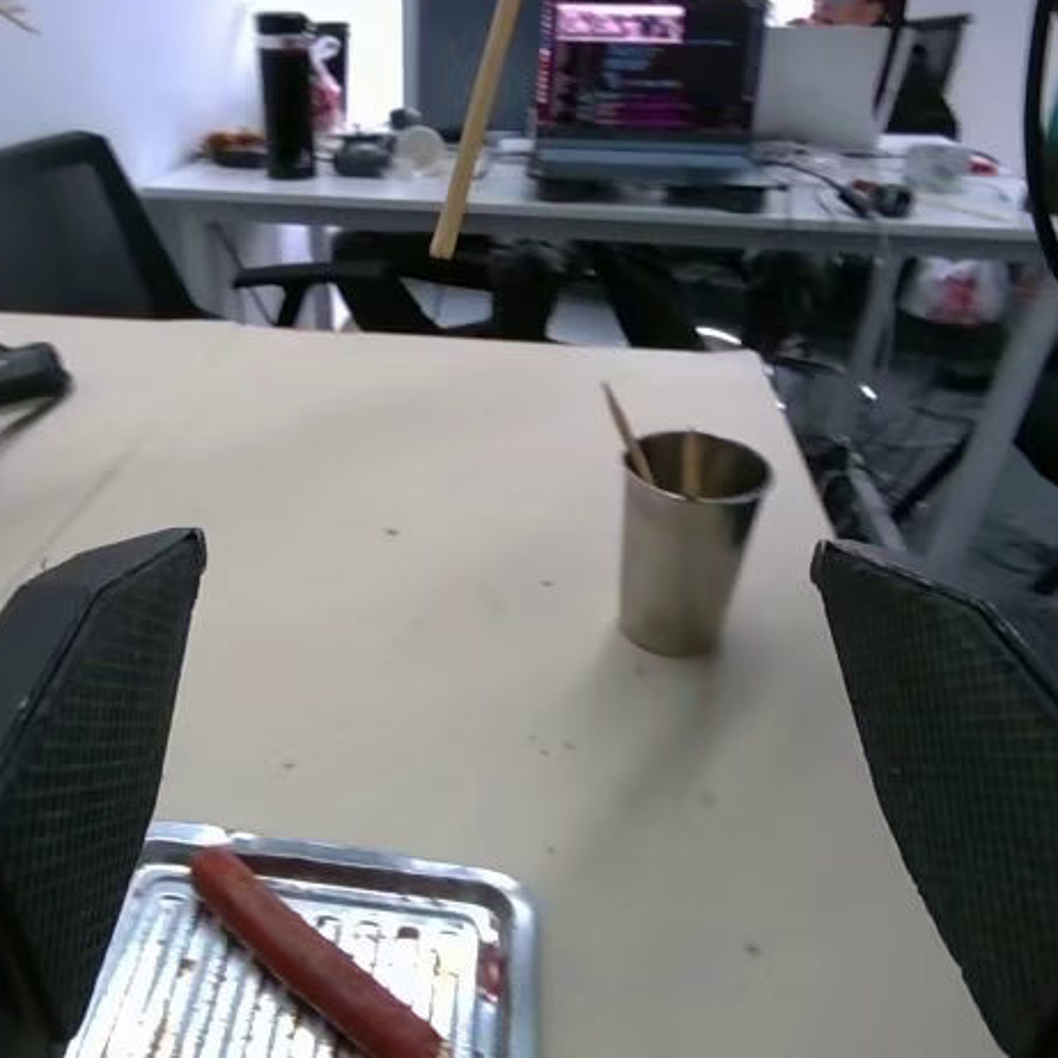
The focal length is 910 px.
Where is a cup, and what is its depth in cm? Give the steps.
Position in the image: (691, 542)
Opposite edges: (694, 655), (698, 433)
Size in the image = sqrt((698 - 694)^2 + (655 - 433)^2) = 222 px
Actual size ≈ 9.6 cm
Depth = focal length * actual size / size in the image = 910 * 9.6 / 222 = 39.4 cm
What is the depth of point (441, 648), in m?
0.39
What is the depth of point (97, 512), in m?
0.49
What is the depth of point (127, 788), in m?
0.08
